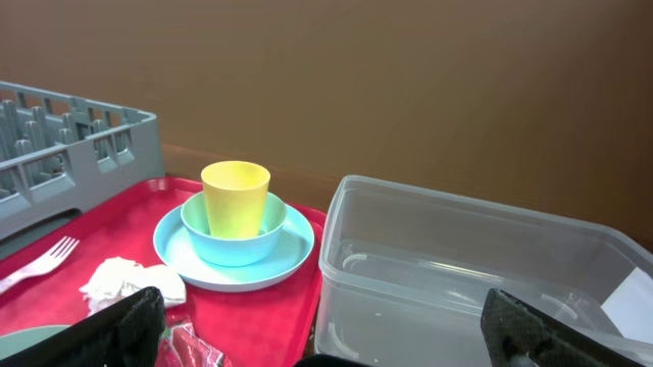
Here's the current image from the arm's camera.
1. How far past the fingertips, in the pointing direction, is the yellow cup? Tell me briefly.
10.9 in.
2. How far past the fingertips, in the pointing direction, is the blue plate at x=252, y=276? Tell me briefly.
8.0 in.
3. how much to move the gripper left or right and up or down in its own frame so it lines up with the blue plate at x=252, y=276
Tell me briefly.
Go 3.0 in to the left and 6.4 in down.
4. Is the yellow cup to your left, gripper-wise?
Yes.
